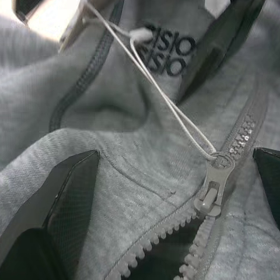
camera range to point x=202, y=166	9.6 cm
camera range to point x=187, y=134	10.4 cm
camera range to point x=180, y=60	11.6 cm
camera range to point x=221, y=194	8.5 cm
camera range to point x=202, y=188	9.0 cm
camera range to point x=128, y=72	11.3 cm
